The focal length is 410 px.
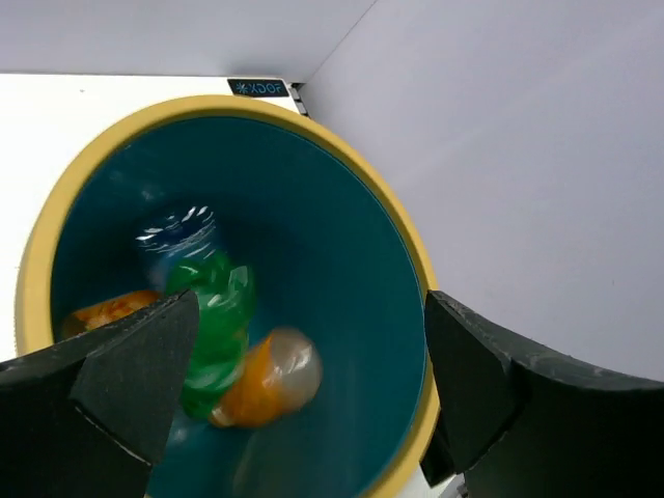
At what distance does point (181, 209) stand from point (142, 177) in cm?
6.2

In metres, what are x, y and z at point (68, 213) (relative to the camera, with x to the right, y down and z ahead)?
(-0.109, -0.017, 0.173)

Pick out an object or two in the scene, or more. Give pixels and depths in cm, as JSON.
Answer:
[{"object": "bin", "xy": [343, 260], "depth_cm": 34.4}, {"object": "orange bottle", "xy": [110, 309], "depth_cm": 28.8}, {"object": "green bottle", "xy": [216, 311], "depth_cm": 29.7}]

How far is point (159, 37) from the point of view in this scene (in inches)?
19.11

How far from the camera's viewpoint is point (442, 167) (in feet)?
1.984

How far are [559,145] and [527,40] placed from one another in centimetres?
13.2

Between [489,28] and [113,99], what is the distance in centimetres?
47.6

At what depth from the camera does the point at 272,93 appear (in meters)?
0.659

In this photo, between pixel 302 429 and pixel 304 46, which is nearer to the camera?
pixel 302 429

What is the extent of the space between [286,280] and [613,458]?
0.339m

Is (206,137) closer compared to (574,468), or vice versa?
(574,468)

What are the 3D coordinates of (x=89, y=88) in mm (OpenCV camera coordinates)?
(-279, -196, 480)

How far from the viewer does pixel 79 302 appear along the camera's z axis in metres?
0.277

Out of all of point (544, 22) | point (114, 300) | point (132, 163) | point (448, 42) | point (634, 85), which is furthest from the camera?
point (448, 42)

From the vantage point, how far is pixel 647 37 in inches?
16.22

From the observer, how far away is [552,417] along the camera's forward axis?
0.063 meters

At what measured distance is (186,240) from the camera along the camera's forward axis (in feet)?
1.018

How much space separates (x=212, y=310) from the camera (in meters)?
0.295
